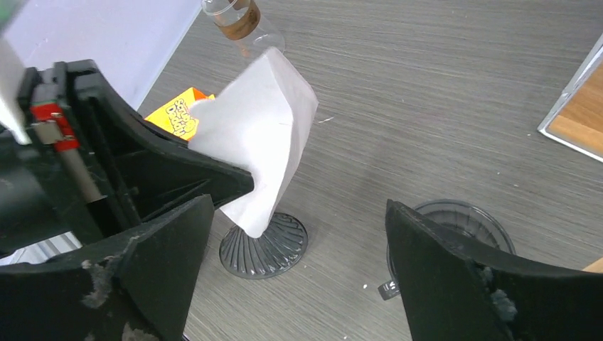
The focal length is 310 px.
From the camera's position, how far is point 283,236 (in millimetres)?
419

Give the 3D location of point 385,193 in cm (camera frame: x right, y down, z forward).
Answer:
(10.5, 2.9, 39.6)

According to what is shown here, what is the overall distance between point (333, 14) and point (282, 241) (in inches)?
15.60

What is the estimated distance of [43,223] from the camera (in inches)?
5.47

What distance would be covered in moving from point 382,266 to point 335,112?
0.230 metres

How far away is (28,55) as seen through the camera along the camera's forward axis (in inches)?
21.10

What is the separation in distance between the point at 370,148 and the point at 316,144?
0.082m

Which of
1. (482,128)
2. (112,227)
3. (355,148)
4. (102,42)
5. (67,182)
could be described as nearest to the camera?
(67,182)

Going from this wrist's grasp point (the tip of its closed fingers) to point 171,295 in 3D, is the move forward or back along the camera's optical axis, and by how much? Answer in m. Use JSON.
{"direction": "back", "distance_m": 0.044}

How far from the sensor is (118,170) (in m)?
0.154

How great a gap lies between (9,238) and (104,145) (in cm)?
5.8

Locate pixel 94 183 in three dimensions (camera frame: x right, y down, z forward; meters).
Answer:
(-0.095, 0.006, 0.138)

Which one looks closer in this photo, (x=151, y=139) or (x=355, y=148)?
(x=151, y=139)

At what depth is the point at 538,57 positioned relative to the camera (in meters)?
0.380

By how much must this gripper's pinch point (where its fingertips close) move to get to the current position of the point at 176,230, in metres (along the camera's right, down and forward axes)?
(-0.042, 0.004, -0.041)

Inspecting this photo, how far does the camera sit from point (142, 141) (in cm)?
15.2

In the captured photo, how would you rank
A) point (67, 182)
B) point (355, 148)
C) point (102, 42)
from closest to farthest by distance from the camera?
point (67, 182) < point (355, 148) < point (102, 42)

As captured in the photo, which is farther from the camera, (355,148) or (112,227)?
(355,148)

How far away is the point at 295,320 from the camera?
15.15 inches

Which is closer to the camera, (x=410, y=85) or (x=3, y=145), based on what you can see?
(x=3, y=145)

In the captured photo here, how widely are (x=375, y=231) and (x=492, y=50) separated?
0.287m

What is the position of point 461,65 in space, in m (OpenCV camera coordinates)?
(0.215, -0.144, 0.415)

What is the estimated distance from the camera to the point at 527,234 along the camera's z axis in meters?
0.323

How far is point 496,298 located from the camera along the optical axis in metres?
0.064

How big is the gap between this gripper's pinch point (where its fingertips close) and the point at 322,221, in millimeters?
272

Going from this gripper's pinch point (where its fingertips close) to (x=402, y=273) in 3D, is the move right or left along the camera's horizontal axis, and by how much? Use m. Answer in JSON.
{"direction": "right", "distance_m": 0.043}

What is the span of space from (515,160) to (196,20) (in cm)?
67.6
